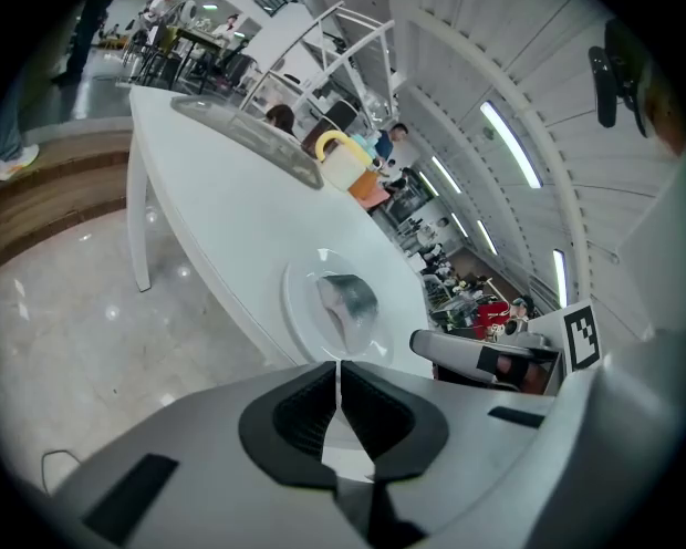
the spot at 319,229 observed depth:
9.6 inches.
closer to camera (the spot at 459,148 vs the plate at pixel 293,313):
The plate at pixel 293,313.
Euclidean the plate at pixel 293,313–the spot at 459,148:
159.0 inches.
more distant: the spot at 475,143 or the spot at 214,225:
The spot at 475,143.
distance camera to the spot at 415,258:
97.8 inches.
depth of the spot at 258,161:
8.9 inches.
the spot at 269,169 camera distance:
9.3 inches.
